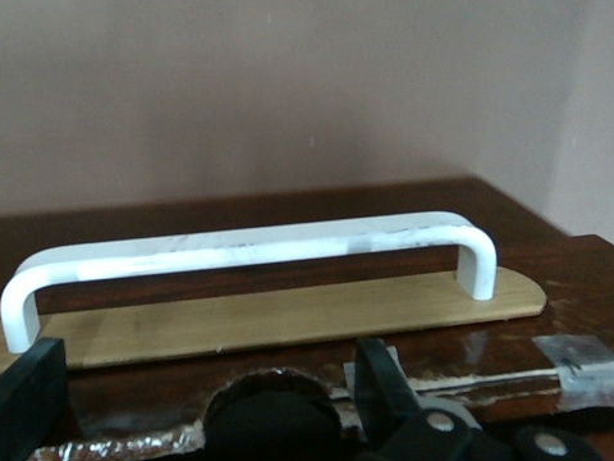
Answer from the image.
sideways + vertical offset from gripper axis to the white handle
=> 5.4 centimetres right, 4.4 centimetres up
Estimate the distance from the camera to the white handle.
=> ~16.1 centimetres
